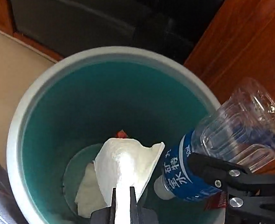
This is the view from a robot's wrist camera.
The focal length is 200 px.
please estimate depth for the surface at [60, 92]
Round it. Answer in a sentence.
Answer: The distance between the lens and the surface at [60, 92] is 20 centimeters.
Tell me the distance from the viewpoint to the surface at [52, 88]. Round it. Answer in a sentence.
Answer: Looking through the camera, the surface at [52, 88] is about 18 centimeters away.
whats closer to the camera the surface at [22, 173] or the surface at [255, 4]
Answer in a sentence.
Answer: Depth-wise, of the surface at [22, 173] and the surface at [255, 4], the nearer is the surface at [22, 173].
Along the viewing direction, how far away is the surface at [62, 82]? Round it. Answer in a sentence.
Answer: From where the picture was taken, the surface at [62, 82] is about 19 centimeters away.
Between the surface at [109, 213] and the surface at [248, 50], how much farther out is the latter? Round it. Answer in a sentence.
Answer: How much farther the surface at [248, 50] is than the surface at [109, 213] from the camera: 20 centimeters.
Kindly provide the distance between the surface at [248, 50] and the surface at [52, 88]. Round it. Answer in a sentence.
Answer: The segment joining the surface at [248, 50] and the surface at [52, 88] has a length of 30 centimeters.
